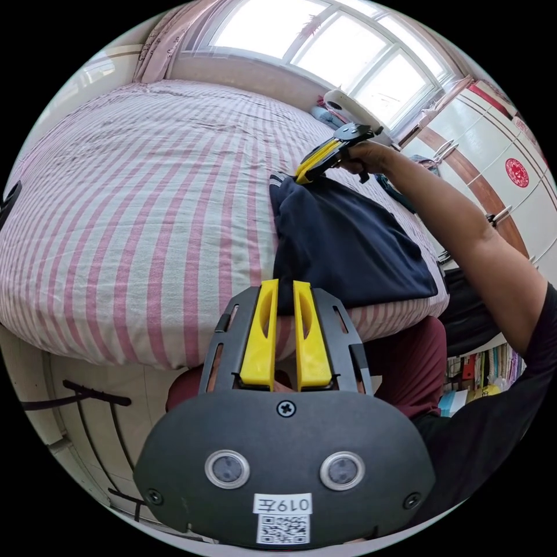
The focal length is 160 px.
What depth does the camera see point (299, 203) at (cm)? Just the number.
27.3

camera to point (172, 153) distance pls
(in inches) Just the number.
9.9

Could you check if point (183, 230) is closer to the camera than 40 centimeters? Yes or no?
yes

